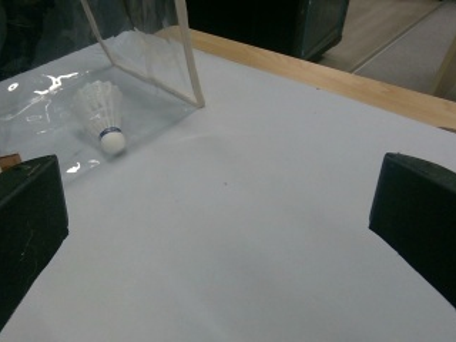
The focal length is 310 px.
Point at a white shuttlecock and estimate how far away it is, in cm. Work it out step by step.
Position in the image: (99, 96)
Opposite edges: (89, 84), (124, 148)
Apparent span = sqrt((124 - 89)^2 + (148 - 84)^2) = 73 px
True span ≈ 8.3 cm
Distance from the camera = focal length * true span / apparent span = 310 * 8.3 / 73 = 35.2 cm
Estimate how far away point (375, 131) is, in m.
0.33
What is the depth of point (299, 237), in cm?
24.7
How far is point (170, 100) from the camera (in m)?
0.41
